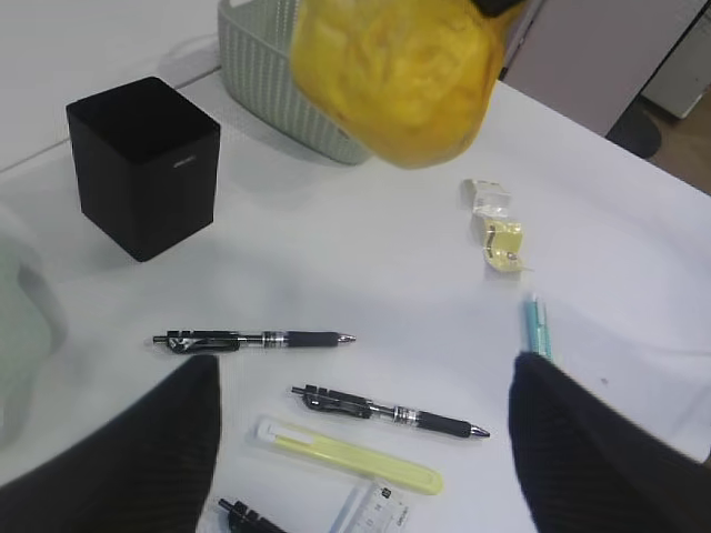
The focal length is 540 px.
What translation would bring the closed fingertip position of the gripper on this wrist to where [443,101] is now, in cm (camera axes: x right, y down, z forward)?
(2.1, -7.2, 2.8)

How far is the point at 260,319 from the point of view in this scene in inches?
16.45

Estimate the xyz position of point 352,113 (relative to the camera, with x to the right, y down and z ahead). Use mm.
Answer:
(-1, -39, 158)

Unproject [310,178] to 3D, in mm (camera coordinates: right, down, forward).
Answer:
(-45, -69, 537)

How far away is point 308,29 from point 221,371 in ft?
0.920

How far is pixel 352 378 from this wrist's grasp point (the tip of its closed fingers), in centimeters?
29.3

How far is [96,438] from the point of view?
0.084 metres

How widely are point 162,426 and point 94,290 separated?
13.78 inches

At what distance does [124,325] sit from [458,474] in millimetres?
254

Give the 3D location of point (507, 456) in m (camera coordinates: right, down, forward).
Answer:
(0.108, 0.150, 0.396)

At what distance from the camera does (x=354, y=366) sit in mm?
412

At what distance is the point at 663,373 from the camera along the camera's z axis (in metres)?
0.487

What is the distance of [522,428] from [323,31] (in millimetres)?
117

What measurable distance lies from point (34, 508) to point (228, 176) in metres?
0.463

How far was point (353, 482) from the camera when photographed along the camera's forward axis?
35.5cm

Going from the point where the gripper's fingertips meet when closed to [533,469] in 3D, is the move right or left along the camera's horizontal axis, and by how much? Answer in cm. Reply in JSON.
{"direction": "right", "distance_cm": 3.2}

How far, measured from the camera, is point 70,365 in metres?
0.360

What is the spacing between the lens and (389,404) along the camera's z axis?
399 mm

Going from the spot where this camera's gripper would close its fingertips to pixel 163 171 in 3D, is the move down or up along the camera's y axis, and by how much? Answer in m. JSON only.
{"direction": "up", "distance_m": 0.084}

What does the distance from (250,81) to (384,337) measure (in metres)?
0.288

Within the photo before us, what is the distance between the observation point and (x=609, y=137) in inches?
85.08

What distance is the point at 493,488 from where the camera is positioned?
378mm

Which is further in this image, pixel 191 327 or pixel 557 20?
pixel 557 20

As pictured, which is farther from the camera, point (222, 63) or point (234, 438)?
point (222, 63)

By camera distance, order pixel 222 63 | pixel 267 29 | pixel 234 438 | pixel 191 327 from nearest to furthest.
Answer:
pixel 234 438
pixel 191 327
pixel 222 63
pixel 267 29

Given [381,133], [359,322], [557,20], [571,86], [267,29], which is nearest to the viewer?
[381,133]
